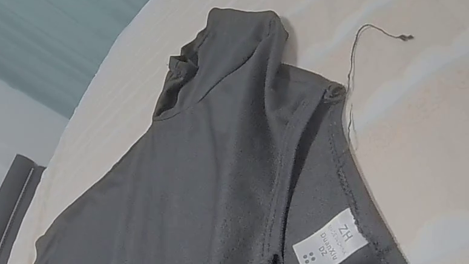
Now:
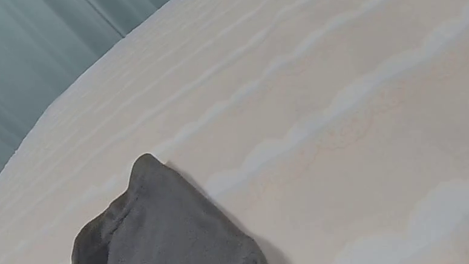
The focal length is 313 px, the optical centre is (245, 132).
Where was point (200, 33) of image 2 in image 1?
out of view
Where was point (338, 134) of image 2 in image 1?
out of view
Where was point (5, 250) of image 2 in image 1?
[118, 112]
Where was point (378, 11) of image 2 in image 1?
out of view
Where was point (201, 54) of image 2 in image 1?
out of view
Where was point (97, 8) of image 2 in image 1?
out of view
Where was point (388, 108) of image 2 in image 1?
out of view
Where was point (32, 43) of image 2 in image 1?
out of view
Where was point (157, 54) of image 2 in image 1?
out of view
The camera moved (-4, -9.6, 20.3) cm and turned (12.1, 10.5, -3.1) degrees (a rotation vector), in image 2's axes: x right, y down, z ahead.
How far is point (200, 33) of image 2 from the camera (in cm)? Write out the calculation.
Match in image 1: out of view, so can't triangulate
Estimated depth: about 40.8 cm
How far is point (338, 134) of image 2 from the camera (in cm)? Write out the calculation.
Match in image 1: out of view, so can't triangulate
Estimated depth: about 14.1 cm
